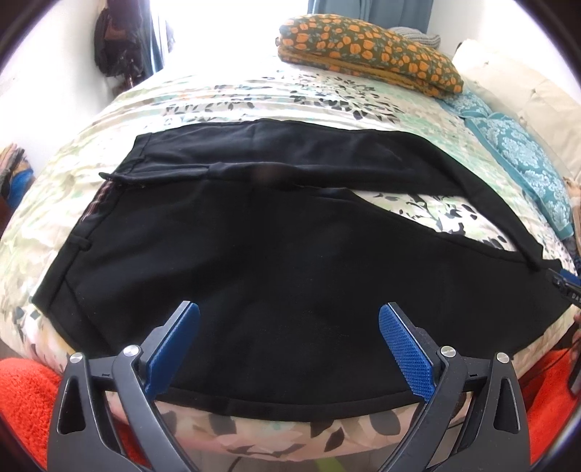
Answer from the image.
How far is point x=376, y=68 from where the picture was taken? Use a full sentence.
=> From the viewpoint of this photo, point x=376, y=68 is 75.9cm away.
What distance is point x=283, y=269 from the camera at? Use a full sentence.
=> Measured from the camera, point x=283, y=269 is 18.6cm away.
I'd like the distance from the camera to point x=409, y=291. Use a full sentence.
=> Looking through the camera, point x=409, y=291 is about 18.6cm away.
